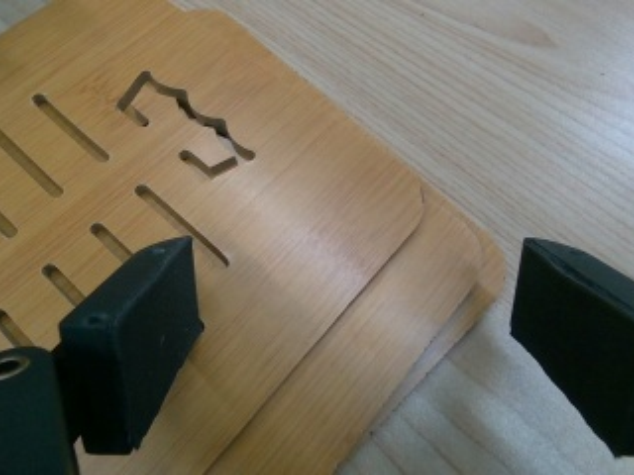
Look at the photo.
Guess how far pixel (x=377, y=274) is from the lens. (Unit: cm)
10.9
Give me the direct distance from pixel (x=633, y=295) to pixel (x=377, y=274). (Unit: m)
0.055
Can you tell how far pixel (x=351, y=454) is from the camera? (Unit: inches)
3.9
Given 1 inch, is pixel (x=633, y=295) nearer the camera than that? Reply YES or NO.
NO
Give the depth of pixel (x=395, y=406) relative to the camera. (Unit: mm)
102
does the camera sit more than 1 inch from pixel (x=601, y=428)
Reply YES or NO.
YES
